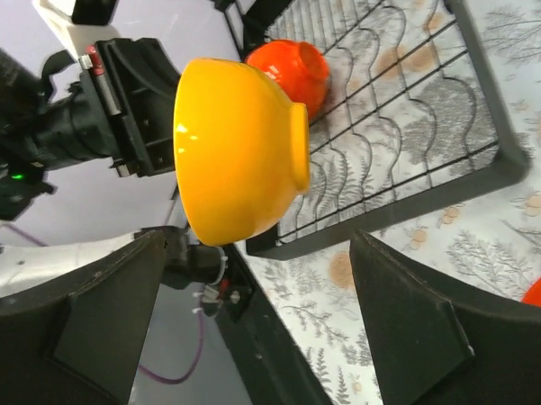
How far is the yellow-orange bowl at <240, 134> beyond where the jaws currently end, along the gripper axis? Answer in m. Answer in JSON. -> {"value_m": 0.046}
